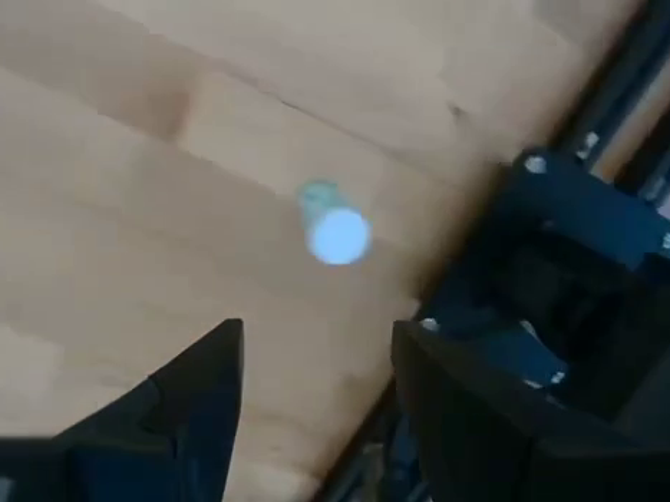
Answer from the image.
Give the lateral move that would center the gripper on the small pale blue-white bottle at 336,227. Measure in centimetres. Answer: 1.4 right
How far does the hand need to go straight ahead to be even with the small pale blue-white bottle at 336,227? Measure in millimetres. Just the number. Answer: 104
